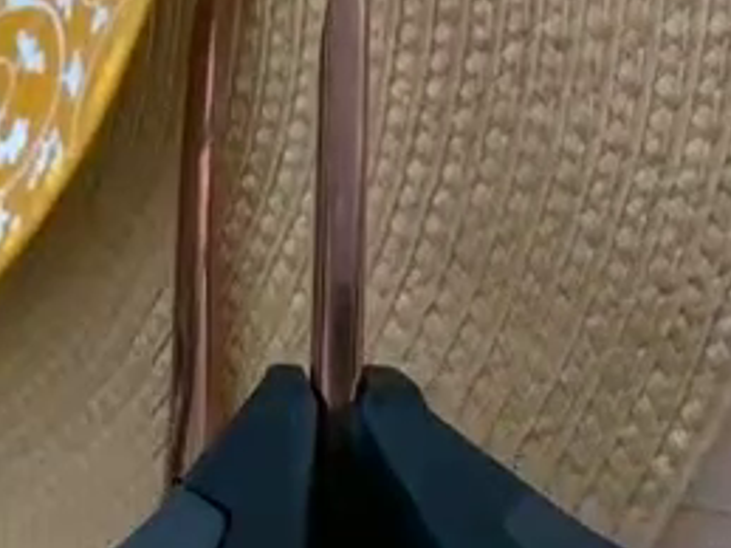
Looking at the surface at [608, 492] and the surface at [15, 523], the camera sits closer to the surface at [608, 492].
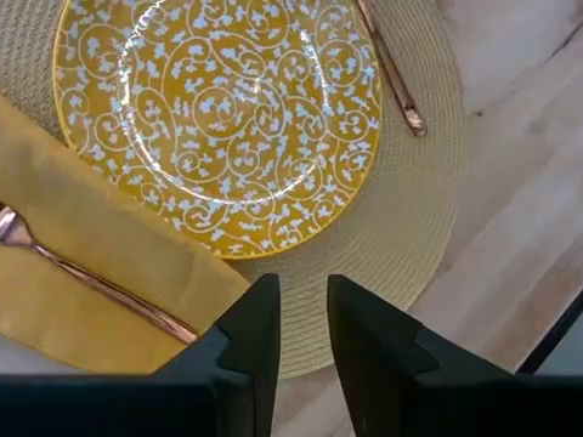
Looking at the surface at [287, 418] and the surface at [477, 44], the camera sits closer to the surface at [287, 418].
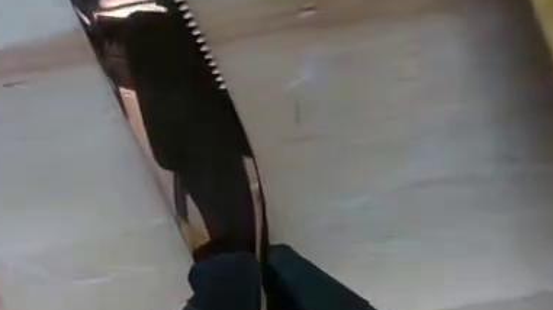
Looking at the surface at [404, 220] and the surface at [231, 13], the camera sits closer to the surface at [231, 13].
